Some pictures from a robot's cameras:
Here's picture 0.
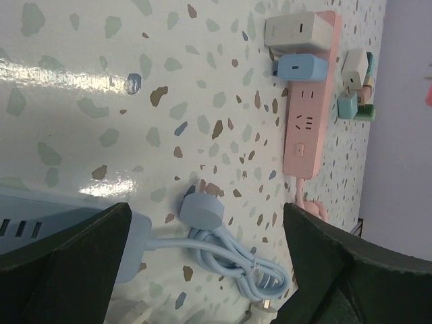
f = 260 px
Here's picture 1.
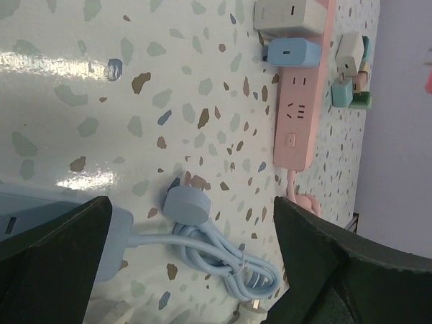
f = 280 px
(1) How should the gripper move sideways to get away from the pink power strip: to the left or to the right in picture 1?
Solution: Left.
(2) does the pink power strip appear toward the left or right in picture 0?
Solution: Right.
